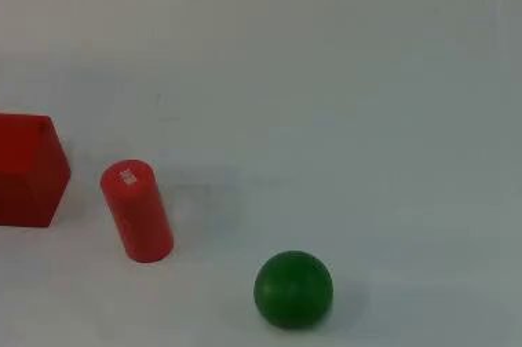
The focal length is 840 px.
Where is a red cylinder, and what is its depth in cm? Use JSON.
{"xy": [128, 185], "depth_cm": 46.2}
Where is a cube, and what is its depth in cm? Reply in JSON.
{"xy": [7, 168], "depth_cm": 48.5}
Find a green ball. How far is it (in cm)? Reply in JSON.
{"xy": [294, 284], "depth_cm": 45.0}
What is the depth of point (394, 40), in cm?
64.8
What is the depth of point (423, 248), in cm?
51.2
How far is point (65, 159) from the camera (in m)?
0.538
